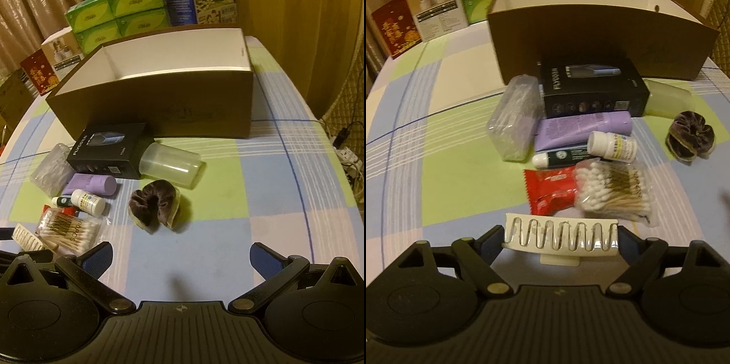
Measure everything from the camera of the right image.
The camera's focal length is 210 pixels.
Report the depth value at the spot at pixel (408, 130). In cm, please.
25.5 cm or so.

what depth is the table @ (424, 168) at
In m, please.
Estimated at 0.225 m.

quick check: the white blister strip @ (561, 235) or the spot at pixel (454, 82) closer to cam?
The white blister strip @ (561, 235), it seems.

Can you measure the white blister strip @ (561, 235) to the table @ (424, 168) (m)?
Just about 0.192 m.

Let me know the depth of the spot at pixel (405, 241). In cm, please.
18.8 cm, roughly.

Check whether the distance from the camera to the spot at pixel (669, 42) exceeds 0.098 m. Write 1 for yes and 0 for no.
1

